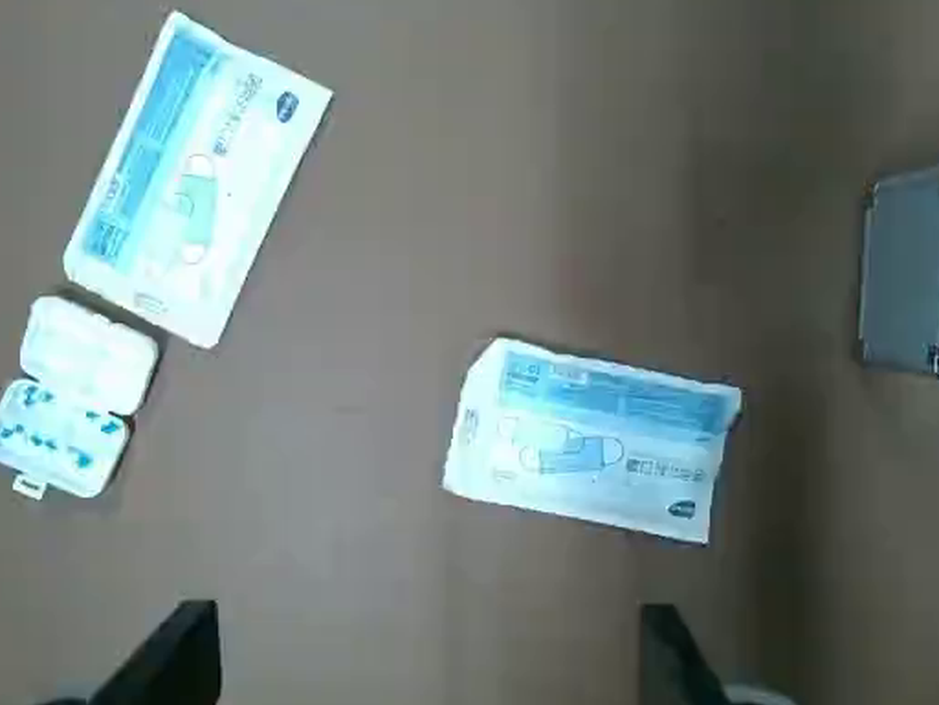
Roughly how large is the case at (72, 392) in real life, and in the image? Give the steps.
Actual size ≈ 17.6 cm
Opposite edges: (34, 496), (101, 315)
Size in the image = √((101 − 34)² + (496 − 315)²) = 193 px
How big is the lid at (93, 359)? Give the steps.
Actual size ≈ 11.4 cm
Opposite edges: (26, 330), (146, 383)
Size in the image = √((146 − 26)² + (383 − 330)²) = 131 px
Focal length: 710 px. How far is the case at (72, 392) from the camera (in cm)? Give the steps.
Depth = focal length × actual size ÷ size in the image = 710 × 17.6 ÷ 193 = 64.7 cm
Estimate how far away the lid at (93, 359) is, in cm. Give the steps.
Depth = focal length × actual size ÷ size in the image = 710 × 11.4 ÷ 131 = 61.8 cm
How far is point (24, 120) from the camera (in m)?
0.603
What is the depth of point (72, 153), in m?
0.606
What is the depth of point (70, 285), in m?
0.619
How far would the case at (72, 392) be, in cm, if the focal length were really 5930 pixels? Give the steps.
Depth = focal length × actual size ÷ size in the image = 5930 × 17.6 ÷ 193 = 540.8 cm
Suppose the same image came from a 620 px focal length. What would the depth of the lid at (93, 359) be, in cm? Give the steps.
Depth = focal length × actual size ÷ size in the image = 620 × 11.4 ÷ 131 = 54.0 cm
